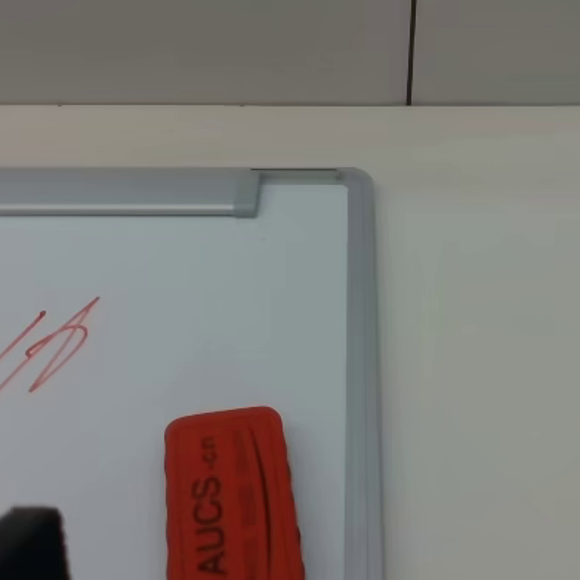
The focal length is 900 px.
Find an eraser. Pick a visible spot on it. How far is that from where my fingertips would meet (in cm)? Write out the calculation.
Where the fingertips would meet: at (387, 538), depth ≈ 12.0 cm
Eraser: at (234, 527), depth ≈ 37.9 cm
Ahead = object depth − fingertip depth = 37.9 − 12.0 = 25.9 cm
Right of the fingertips ≈ -5.9 cm
Down from the fingertips ≈ 6.0 cm
Distance = √(ahead² + right² + down²) = √(25.9² + (-5.9)² + 6.0²) = 27.2 cm
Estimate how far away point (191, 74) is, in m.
0.62
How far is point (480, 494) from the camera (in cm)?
42.6
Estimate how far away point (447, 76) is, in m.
0.63
